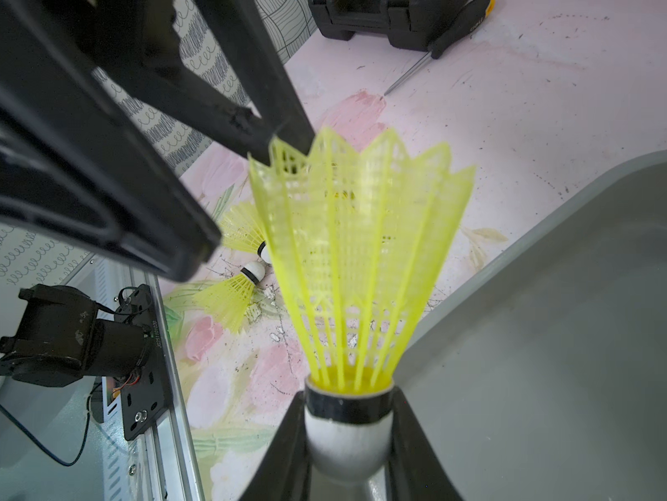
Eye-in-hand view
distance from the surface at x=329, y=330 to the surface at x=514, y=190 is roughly 26 cm
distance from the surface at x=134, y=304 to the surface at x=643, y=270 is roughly 59 cm
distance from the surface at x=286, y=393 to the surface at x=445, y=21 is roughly 45 cm
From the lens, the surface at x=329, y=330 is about 7 cm away.
